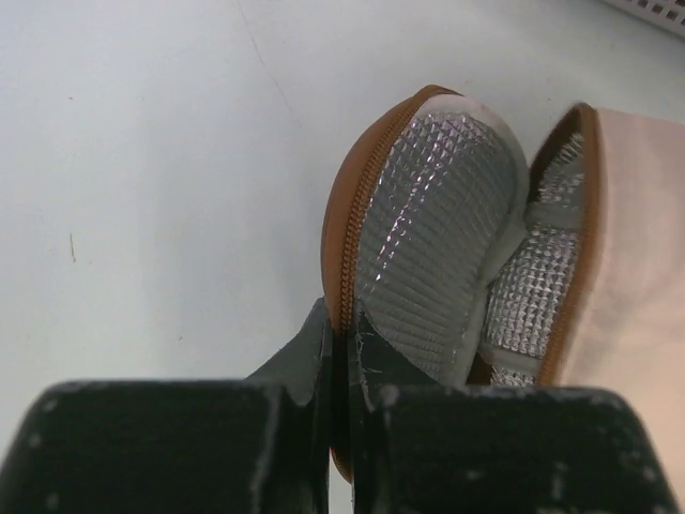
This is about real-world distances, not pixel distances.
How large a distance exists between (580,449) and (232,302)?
285mm

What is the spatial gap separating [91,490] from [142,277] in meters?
0.31

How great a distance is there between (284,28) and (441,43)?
136mm

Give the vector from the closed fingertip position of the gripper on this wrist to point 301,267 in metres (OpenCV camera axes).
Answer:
(-0.030, -0.013, 0.148)

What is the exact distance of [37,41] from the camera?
398 mm

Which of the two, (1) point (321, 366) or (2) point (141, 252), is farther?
(2) point (141, 252)

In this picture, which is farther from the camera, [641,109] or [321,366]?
[641,109]

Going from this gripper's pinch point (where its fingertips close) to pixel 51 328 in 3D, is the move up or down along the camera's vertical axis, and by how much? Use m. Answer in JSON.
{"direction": "down", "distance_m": 0.033}

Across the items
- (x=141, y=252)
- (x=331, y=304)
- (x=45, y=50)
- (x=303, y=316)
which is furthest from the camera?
(x=45, y=50)

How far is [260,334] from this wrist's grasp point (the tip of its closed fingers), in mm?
154

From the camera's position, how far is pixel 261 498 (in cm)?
3.3

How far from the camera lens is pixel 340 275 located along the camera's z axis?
116 millimetres

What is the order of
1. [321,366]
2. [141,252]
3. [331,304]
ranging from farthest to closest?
[141,252], [331,304], [321,366]

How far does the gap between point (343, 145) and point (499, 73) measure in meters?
0.13

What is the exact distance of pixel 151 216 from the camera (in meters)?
0.33

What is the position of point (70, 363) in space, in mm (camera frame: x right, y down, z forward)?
(-202, 75, 303)

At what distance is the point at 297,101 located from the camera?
337 millimetres

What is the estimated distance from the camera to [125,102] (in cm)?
36.2

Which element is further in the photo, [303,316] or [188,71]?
[188,71]

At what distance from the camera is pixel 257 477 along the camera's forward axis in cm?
3.2

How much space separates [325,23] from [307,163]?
0.13 metres

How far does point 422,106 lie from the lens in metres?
0.14

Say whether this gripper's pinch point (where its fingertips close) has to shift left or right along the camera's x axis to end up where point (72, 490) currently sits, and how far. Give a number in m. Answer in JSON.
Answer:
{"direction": "left", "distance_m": 0.018}

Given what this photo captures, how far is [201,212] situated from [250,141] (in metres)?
0.07

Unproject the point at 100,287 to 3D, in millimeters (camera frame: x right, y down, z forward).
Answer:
(-188, 21, 317)

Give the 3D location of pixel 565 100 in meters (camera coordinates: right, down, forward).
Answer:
(0.160, -0.117, 0.303)

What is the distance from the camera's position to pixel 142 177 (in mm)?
339
